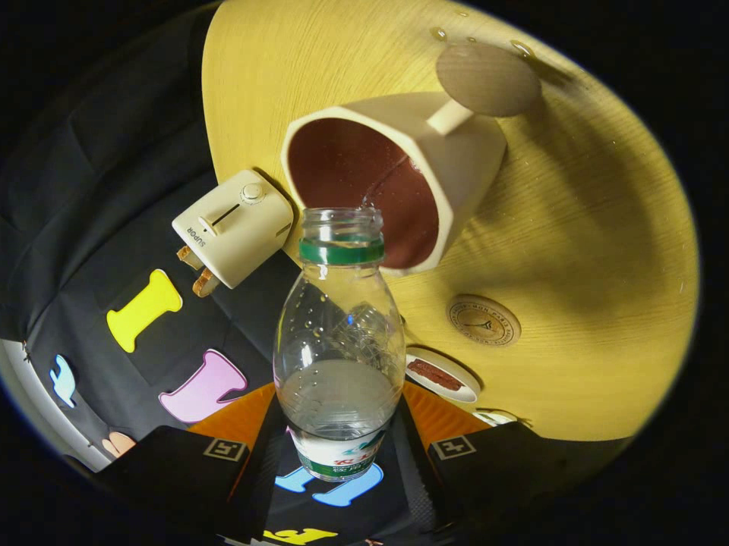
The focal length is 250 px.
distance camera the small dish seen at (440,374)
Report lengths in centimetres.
37.3

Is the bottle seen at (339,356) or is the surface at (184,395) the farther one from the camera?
surface at (184,395)

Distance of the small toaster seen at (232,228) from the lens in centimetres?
29.0

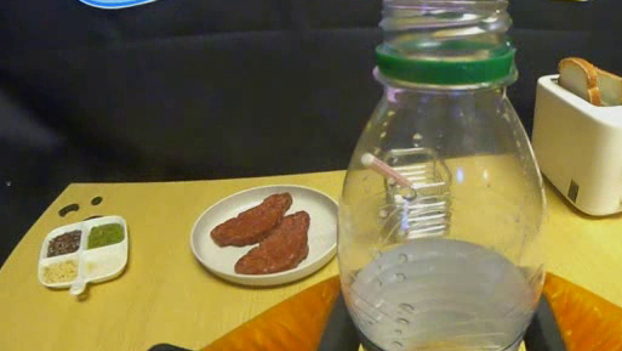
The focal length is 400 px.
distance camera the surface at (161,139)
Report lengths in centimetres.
67.3

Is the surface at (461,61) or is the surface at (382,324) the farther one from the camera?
surface at (382,324)

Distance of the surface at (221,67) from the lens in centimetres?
61.7

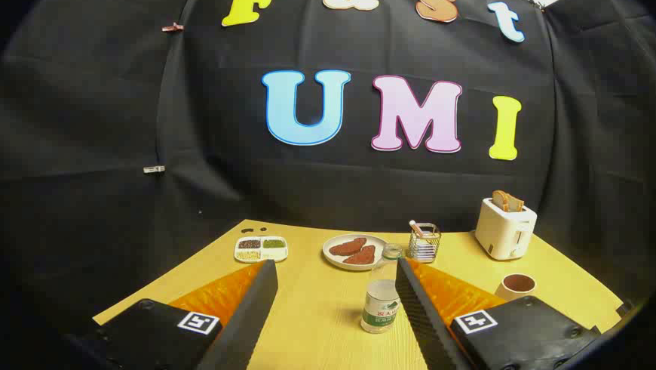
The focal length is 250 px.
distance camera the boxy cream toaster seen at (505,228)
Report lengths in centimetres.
54.9

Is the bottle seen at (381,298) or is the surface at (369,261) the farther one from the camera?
surface at (369,261)

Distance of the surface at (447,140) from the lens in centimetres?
82.8

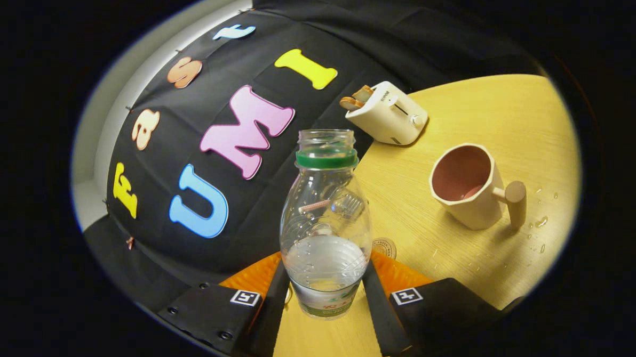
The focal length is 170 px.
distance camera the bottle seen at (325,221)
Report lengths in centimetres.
9.0

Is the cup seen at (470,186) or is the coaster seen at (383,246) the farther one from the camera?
coaster

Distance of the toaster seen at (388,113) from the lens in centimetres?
35.0

